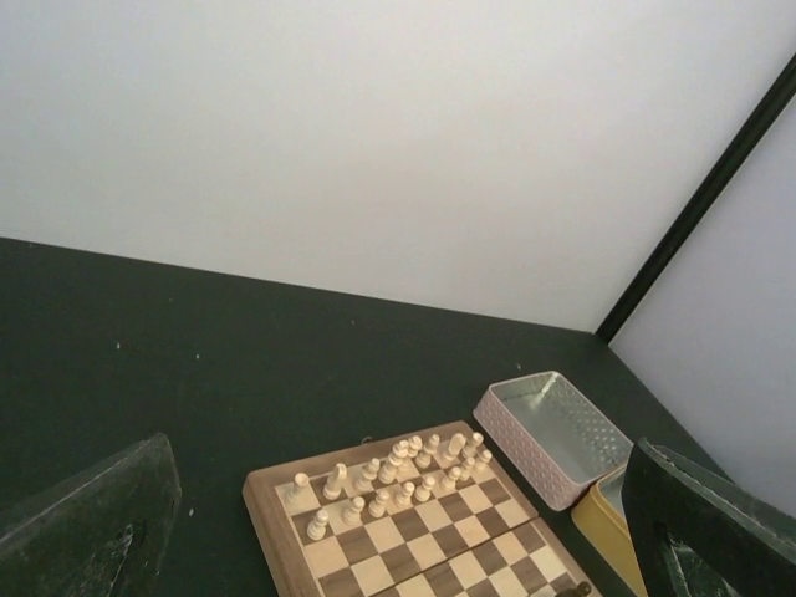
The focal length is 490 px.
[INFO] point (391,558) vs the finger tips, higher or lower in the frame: lower
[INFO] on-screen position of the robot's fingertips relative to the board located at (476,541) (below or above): above
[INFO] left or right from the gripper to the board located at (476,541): right
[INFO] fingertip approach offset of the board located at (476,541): 26.1 cm
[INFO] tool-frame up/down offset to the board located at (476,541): 35.1 cm down
